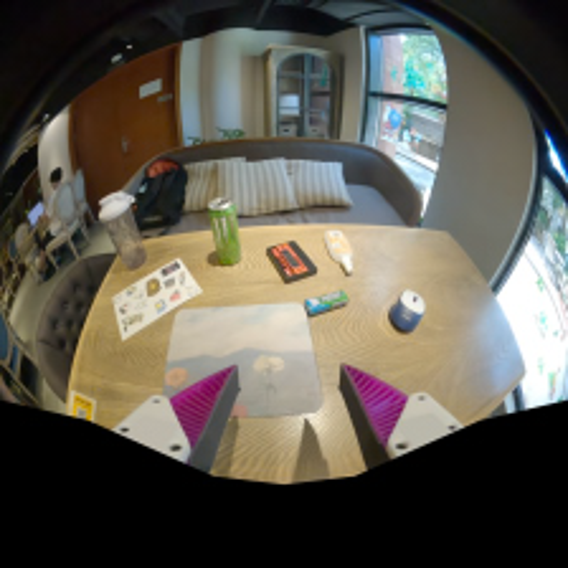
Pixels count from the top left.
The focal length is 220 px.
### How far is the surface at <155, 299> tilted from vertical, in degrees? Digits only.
90

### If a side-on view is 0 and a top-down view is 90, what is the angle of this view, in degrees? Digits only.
47

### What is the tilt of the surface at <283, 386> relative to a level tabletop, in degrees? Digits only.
0

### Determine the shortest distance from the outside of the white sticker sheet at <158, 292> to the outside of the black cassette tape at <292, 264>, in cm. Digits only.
17.6

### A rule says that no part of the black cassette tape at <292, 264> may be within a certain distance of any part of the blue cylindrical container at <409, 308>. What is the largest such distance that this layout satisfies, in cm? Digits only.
18.2

